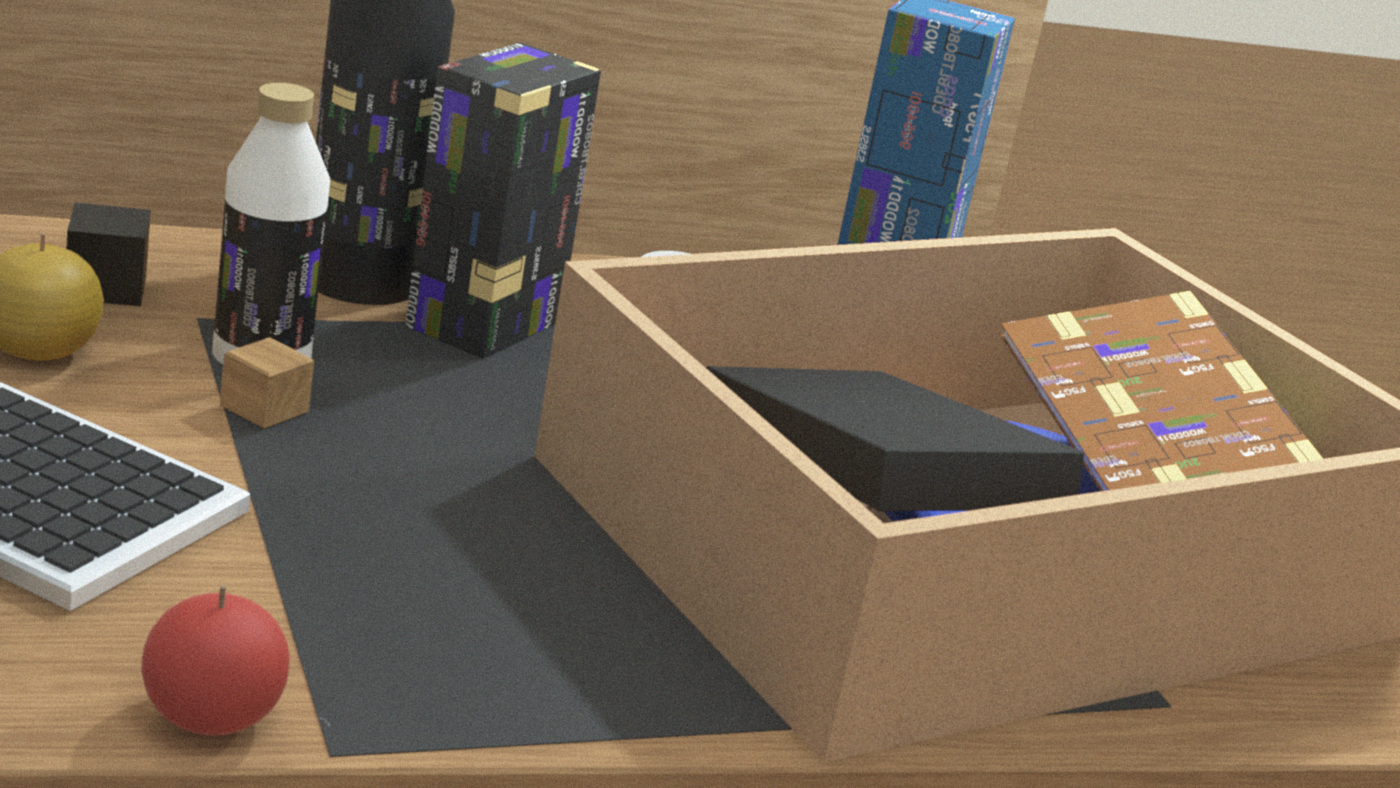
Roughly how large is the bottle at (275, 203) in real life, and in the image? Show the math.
Actual size ≈ 14.7 cm
Opposite edges: (263, 339), (287, 83)
Size in pixels = √((287 - 263)² + (339 - 83)²) = 257 px
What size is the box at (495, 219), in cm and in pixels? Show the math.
Actual size ≈ 19.4 cm
Opposite edges: (474, 354), (523, 43)
Size in pixels = √((523 - 474)² + (354 - 43)²) = 315 px
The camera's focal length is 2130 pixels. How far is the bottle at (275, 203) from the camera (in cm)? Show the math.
Distance from the camera = focal length × actual size / size in pixels = 2130 × 14.7 / 257 = 121.8 cm
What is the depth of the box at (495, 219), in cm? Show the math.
Distance from the camera = focal length × actual size / size in pixels = 2130 × 19.4 / 315 = 131.2 cm
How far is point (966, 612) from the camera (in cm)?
98.4
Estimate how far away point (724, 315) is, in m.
1.21
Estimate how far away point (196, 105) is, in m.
1.60
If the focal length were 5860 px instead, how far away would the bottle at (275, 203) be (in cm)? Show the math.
Distance from the camera = focal length × actual size / size in pixels = 5860 × 14.7 / 257 = 335.2 cm
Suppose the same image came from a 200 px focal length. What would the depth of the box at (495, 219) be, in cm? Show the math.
Distance from the camera = focal length × actual size / size in pixels = 200 × 19.4 / 315 = 12.3 cm
